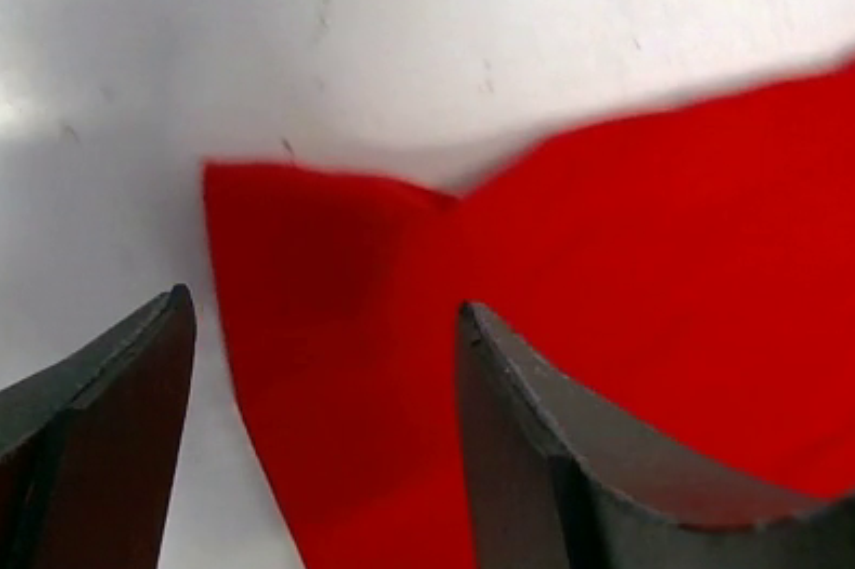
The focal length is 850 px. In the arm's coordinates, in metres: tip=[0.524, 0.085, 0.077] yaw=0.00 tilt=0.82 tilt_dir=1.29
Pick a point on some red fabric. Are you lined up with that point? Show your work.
Red fabric: at (799, 271)
Where the gripper would land, going straight down: (265, 267)
Error right in the picture ≈ 0.160 m
Error up in the picture ≈ -0.008 m
Picture right, in the arm's axes = (cos(yaw), sin(yaw)) = (cos(0.00), sin(0.00)) = (1.000, 0.000)
Picture up, in the arm's axes = (-sin(yaw), cos(yaw)) = (0.000, 1.000)
Move = error right × picture right + error up × picture up = 0.160 × (1.000, 0.000) + (-0.008) × (0.000, 1.000) = (0.160, -0.008) m
New position = tip + move = (0.524, 0.085) + (0.160, -0.008) = (0.684, 0.077) m
Length of the move = √(0.160² + (-0.008)²) = 0.160 m
Lined up (within 0.02 m)? 0.160 ≥ 0.02, so no
